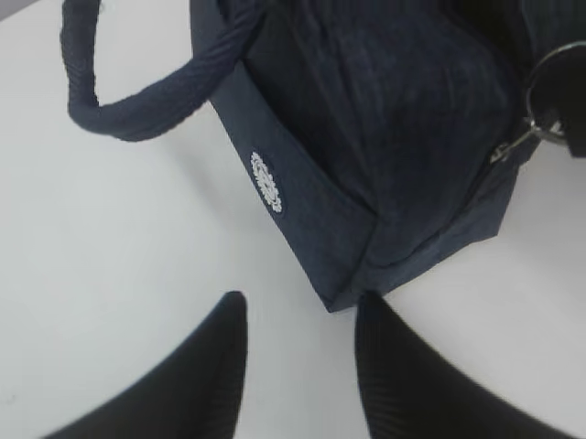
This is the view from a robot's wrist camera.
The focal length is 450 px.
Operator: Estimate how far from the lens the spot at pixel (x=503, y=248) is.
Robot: Estimated at 26.9 centimeters.
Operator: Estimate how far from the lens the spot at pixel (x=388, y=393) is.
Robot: Estimated at 8.9 centimeters.
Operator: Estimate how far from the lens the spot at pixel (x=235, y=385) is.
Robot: Estimated at 10.3 centimeters.
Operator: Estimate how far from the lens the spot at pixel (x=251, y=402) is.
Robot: Estimated at 23.9 centimeters.
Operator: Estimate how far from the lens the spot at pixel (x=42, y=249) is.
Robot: Estimated at 29.2 centimeters.
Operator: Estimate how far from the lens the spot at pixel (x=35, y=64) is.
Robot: Estimated at 36.7 centimeters.
